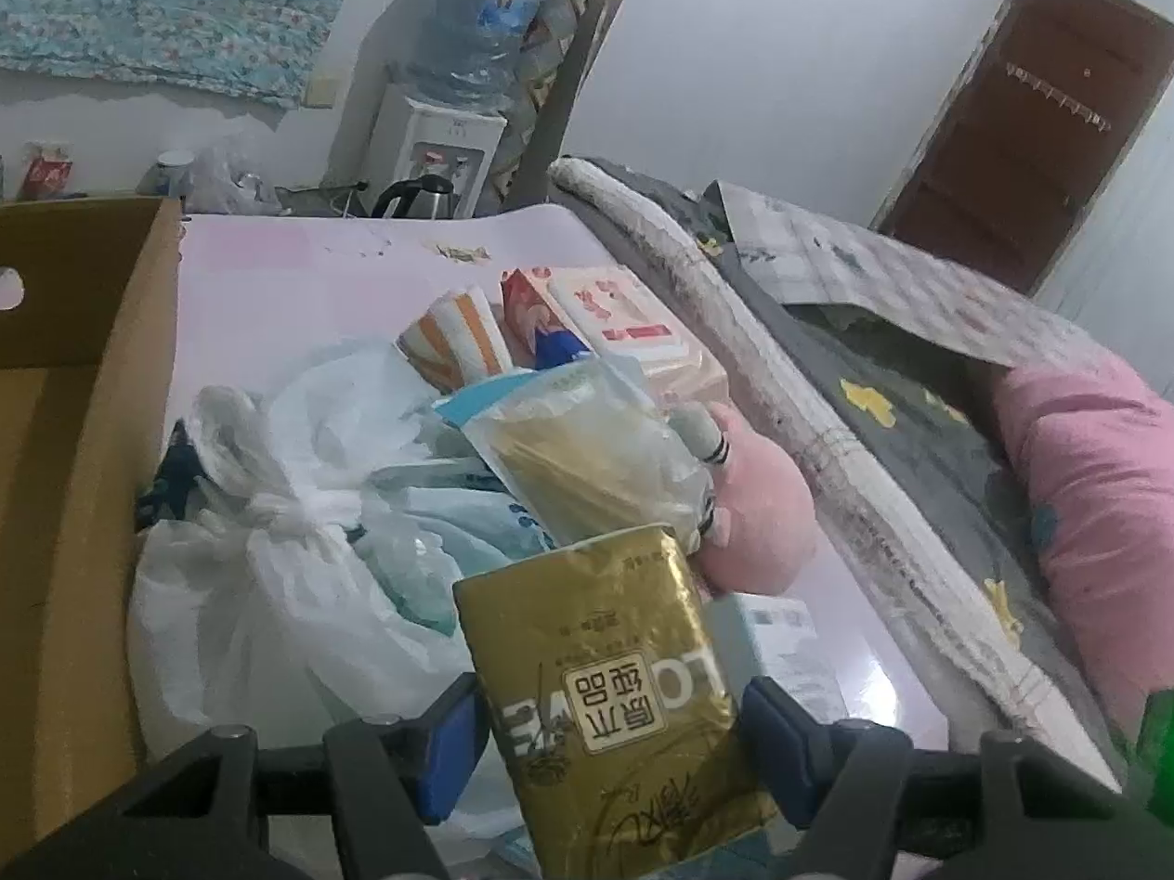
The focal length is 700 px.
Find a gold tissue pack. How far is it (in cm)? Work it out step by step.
Position in the image: (601, 680)
Opposite edges: (558, 549), (665, 865)
Span in the image = √((665 − 558)² + (865 − 549)²) = 334 px
Real span ≈ 6.3 cm
Distance = focal length × real span / span in the image = 700 × 6.3 / 334 = 13.2 cm
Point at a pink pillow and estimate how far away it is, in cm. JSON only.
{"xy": [1138, 550], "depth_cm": 45.9}
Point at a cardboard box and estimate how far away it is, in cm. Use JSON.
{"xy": [33, 605], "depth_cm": 23.0}
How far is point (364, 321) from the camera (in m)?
0.476
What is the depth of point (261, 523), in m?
0.204
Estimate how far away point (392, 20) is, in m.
1.349
